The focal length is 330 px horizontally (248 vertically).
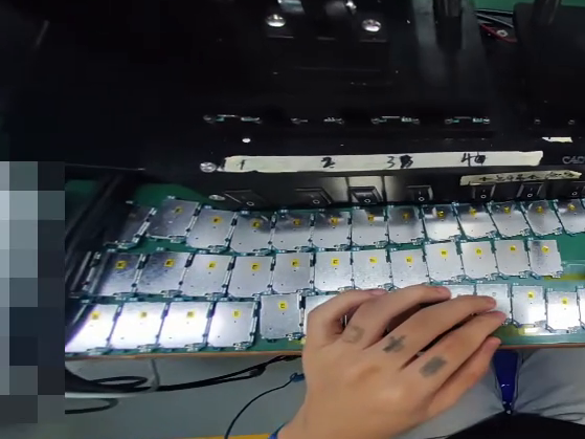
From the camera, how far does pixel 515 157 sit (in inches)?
6.55

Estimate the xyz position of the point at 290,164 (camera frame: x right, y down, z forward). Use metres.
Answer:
(0.000, -0.037, 0.208)

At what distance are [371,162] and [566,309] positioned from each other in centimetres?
16.2

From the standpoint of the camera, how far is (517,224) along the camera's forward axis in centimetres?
19.4

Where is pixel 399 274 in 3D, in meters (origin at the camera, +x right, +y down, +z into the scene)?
(0.053, 0.041, 0.206)

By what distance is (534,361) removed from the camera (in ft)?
1.135

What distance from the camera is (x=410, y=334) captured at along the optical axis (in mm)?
152

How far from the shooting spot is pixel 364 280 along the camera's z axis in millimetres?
213

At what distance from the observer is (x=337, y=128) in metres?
0.204

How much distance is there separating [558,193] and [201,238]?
23.3 cm

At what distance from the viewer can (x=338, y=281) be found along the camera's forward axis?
21.9 centimetres

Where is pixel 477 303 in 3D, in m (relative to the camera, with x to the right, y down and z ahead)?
(0.085, 0.057, 0.161)

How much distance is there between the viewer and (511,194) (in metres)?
0.205

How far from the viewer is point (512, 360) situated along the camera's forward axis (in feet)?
1.397
